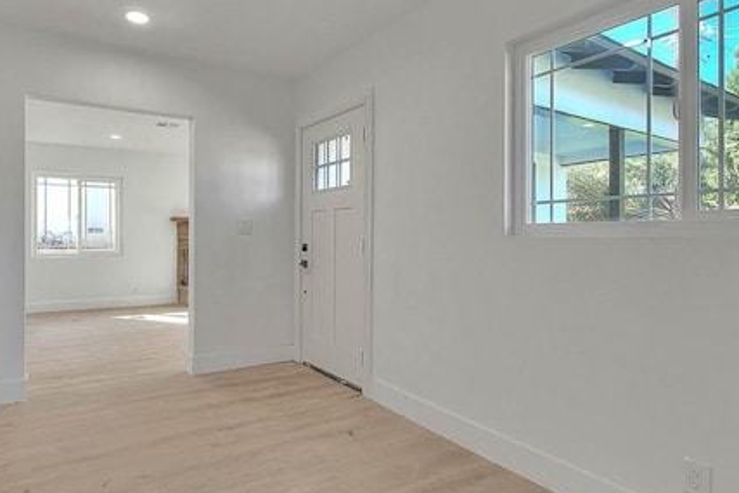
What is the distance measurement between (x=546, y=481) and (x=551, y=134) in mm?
1627

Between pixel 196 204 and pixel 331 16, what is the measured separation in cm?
186

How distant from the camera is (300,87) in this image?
4.40m

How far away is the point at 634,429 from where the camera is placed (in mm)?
2089

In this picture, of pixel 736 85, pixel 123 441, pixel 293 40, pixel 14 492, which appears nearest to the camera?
pixel 736 85

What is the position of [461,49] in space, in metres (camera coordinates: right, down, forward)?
(0.51, -1.11, 2.77)

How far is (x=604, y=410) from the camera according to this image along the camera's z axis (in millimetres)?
2185

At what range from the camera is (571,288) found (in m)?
2.28

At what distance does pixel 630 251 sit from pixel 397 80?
1855mm

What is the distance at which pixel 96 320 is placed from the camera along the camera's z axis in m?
6.35

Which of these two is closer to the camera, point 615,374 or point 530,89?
point 615,374

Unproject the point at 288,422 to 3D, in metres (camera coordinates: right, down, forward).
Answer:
(-0.51, 1.07, 3.09)

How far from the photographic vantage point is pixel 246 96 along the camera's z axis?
13.9 feet

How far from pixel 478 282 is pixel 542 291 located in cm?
39

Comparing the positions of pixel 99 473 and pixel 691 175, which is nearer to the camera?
pixel 691 175

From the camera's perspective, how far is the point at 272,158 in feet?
14.5

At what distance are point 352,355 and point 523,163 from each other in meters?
2.01

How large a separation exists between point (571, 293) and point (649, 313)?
0.33 metres

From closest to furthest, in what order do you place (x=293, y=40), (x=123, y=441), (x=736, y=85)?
(x=736, y=85)
(x=123, y=441)
(x=293, y=40)

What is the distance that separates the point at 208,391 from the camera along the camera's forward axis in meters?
3.62

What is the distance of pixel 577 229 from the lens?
2329mm

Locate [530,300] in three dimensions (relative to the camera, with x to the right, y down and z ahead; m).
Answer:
(0.76, 0.25, 2.46)

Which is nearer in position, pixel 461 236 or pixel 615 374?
pixel 615 374
